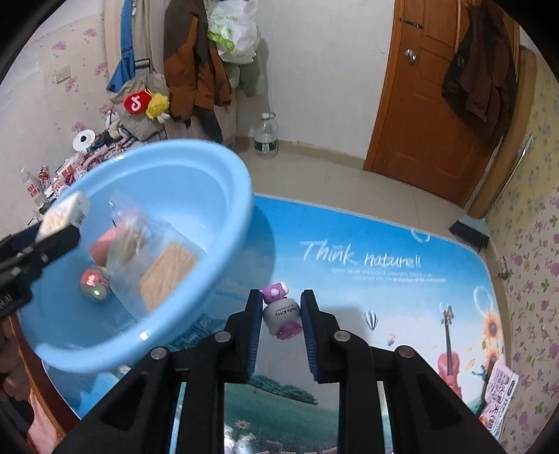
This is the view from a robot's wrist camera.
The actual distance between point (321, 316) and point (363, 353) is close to 2.8 cm.
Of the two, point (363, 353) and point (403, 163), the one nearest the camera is point (363, 353).
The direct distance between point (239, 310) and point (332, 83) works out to 141.0 cm.
